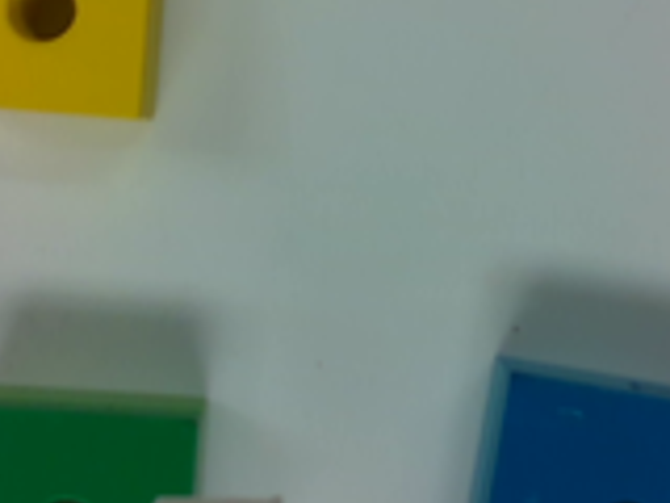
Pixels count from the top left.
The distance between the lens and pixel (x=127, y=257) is 34.2 cm.
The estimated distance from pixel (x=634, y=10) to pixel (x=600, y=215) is 5.5 cm.
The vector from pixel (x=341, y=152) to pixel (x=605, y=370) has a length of 9.2 cm.
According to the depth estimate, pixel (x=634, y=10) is 33.8 cm from the camera.
